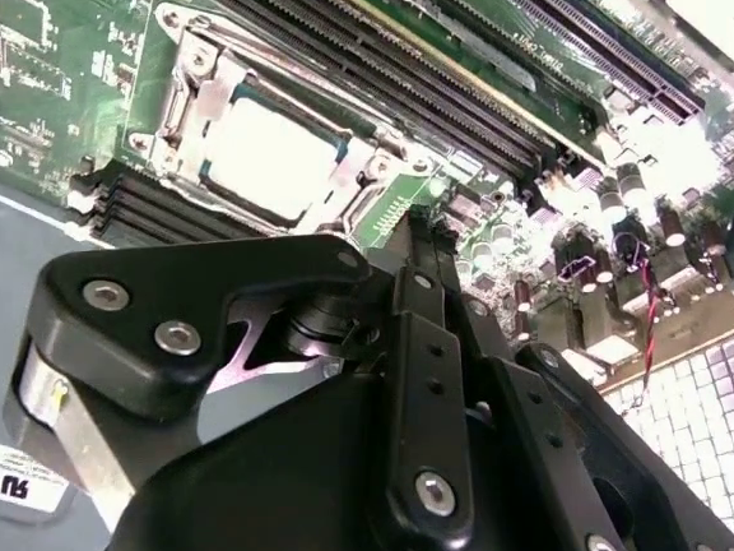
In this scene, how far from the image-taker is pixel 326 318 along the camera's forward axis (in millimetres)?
112

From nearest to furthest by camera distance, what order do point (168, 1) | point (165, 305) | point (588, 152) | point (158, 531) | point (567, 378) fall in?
point (158, 531) < point (165, 305) < point (567, 378) < point (588, 152) < point (168, 1)

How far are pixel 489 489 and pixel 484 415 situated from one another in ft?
0.06

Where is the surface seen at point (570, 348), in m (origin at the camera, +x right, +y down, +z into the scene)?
(0.083, 0.030, 0.204)

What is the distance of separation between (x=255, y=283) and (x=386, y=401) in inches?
1.30

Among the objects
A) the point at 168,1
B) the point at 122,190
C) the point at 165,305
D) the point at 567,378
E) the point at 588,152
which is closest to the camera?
the point at 165,305

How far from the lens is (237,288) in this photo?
0.09 m

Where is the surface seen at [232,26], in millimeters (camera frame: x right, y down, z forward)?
(-41, -77, 156)

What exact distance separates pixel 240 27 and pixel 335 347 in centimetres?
10.6

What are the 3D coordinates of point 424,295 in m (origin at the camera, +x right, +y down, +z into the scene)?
(0.013, 0.004, 0.115)

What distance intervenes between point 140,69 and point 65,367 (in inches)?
5.45

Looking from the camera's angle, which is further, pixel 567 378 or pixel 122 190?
pixel 122 190

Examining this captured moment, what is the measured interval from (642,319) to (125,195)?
0.728ft

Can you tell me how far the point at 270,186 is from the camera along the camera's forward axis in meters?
0.19

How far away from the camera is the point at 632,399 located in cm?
19.8

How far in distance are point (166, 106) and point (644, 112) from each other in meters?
0.16

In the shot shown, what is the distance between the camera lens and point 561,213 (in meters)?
0.19

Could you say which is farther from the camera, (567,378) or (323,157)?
(323,157)

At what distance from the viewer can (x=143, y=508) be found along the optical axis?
0.177 ft

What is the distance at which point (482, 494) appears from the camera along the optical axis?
0.07 metres

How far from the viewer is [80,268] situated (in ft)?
0.25

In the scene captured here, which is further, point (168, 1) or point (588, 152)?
point (168, 1)

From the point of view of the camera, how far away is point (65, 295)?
0.07m
